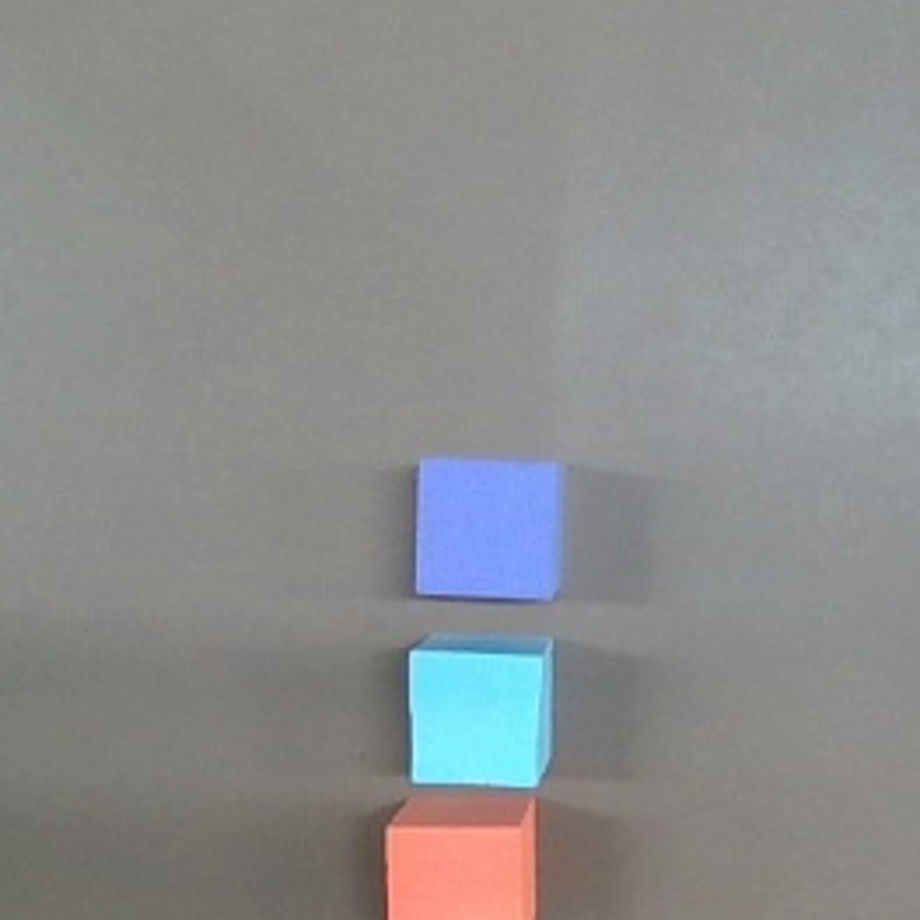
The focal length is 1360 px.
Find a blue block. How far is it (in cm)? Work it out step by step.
Pixel: (480, 694)
Opposite edges: (480, 638), (480, 785)
Size in pixels = 785 - 638 = 147 px
Real size ≈ 6.6 cm
Depth = focal length · real size / size in pixels = 1360 · 6.6 / 147 = 61.1 cm
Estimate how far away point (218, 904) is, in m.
0.69
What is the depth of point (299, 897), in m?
0.69
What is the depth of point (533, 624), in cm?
66.2
